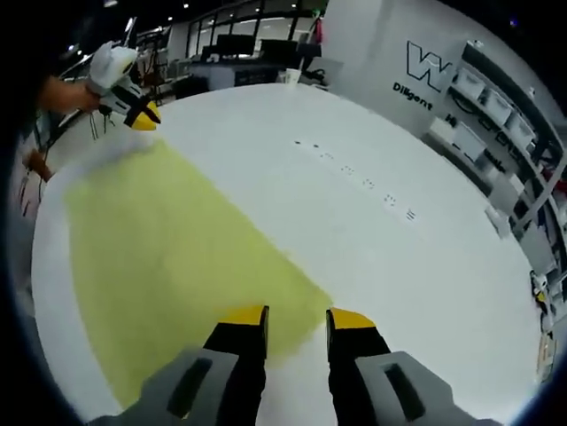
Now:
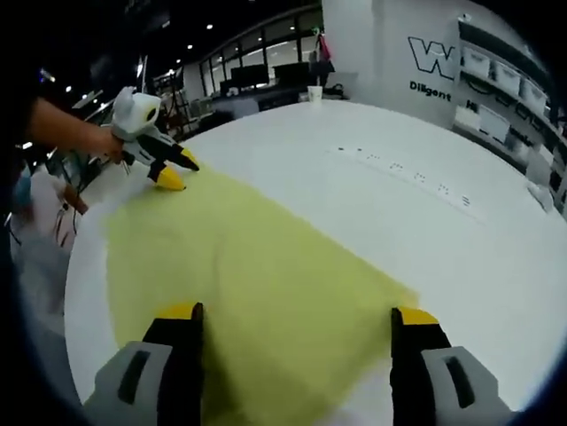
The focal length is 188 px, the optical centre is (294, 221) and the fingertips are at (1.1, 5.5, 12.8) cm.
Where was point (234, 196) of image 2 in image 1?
[188, 181]
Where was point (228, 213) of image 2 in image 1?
[180, 198]
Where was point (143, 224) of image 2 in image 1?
[103, 200]
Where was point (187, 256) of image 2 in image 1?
[141, 239]
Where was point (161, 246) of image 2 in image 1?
[118, 226]
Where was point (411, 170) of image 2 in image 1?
[361, 176]
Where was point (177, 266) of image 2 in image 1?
[132, 249]
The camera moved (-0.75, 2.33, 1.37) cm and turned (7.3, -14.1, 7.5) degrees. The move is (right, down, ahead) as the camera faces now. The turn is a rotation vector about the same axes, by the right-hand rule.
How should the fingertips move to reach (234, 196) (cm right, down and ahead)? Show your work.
Same point in image 1: (188, 181)
Lens distortion: too large to triangulate
Depth by eye ≈ 22.6 cm
Right of the camera ≈ -7.5 cm
Down from the camera ≈ -3.2 cm
Offset = (right, down, depth) - fingertips = (-7.5, -3.2, 22.6) - (1.1, 5.5, 12.8) = (-8.6, -8.7, 9.8) cm
Would closing now pinch that exact spot? no
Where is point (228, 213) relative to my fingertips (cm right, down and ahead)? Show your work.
Same point in image 1: (180, 198)
Lens distortion: significant, but it mostly cancels in the depth
Corrected for the turn = (180, 198) rotated by (-7.3, 14.1, -7.5) degrees = (236, 234)
Shift in y = 234 - 213 = 21 px
Pixels from centre = 234 - 221 = 13 px
Depth = (focal length × move down - pixels from centre × move ahead) / shift = (188 × 2.33 - 13 × 1.37) / 21 = (438.04 - 17.81) / 21 = 420.23 / 21 = 20.0 cm
Right of the camera ≈ -7.3 cm
Down from the camera ≈ -0.9 cm
Offset = (right, down, depth) - fingertips = (-7.3, -0.9, 20.0) - (1.1, 5.5, 12.8) = (-8.4, -6.4, 7.2) cm
Would closing now pinch that exact spot? no
